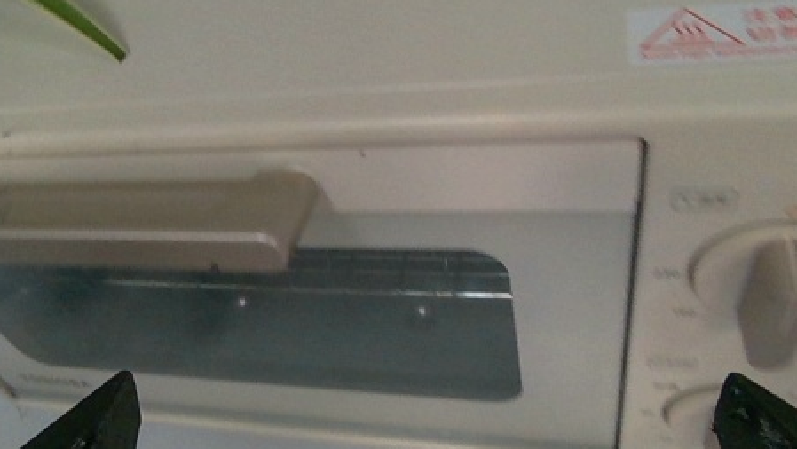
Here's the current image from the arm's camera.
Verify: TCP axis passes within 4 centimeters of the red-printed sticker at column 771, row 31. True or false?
False.
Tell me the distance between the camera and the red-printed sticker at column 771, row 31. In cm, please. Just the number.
16.2
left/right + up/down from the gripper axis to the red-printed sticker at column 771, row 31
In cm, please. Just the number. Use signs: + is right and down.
8.8, -2.9
